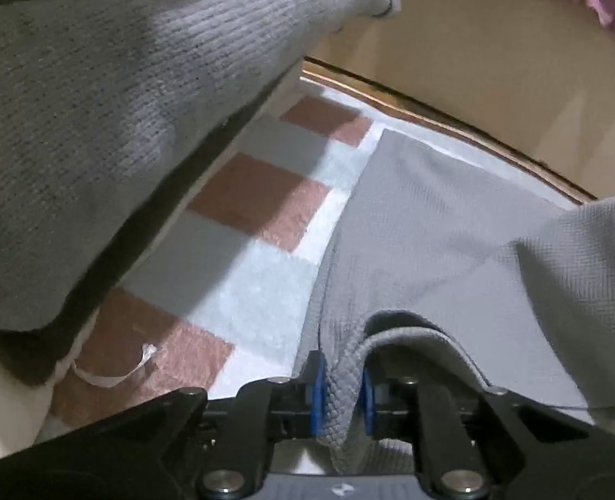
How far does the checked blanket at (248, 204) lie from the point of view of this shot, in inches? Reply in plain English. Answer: Approximately 9.6 inches.
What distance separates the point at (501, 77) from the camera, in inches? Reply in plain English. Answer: Looks like 14.6 inches.
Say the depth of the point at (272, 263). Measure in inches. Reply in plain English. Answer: Around 8.5 inches.
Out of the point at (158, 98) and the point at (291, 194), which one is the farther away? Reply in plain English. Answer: My answer is the point at (291, 194).
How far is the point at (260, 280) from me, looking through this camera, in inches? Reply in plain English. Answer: About 8.1 inches.
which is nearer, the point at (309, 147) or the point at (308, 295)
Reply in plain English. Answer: That's the point at (308, 295).
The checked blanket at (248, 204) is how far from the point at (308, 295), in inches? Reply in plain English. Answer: Best guess: 2.8 inches.
